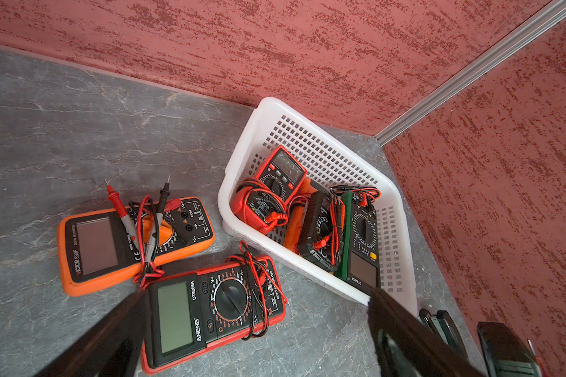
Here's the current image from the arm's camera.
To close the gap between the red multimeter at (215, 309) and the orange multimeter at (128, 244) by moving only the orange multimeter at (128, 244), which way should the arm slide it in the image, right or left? right
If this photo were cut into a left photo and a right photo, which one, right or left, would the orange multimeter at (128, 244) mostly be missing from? right
